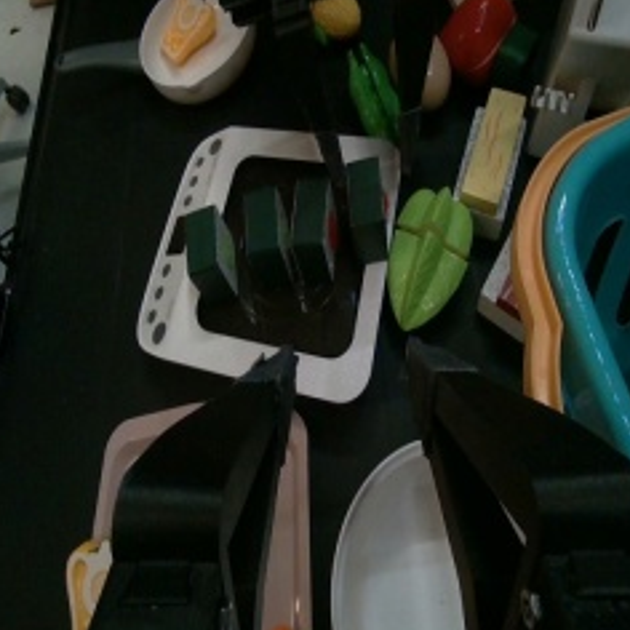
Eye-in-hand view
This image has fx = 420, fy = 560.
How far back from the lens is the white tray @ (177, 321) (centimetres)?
28.1

